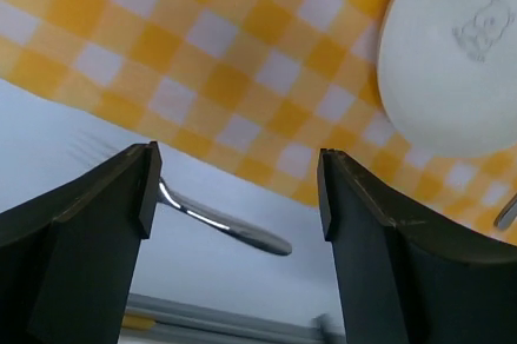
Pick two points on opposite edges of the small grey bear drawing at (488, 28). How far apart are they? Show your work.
Actual span ≈ 4.5 cm
Edges: (462, 49), (511, 11)
Span in the image = √((511 − 462)² + (49 − 11)²) = 62 px
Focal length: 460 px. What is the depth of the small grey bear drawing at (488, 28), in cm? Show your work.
Depth = focal length × actual span / span in the image = 460 × 4.5 / 62 = 33.4 cm
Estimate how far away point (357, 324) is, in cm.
10.2
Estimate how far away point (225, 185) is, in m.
0.35
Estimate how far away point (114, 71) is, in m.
0.28
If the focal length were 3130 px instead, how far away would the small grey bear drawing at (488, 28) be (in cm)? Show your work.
Depth = focal length × actual span / span in the image = 3130 × 4.5 / 62 = 227.2 cm
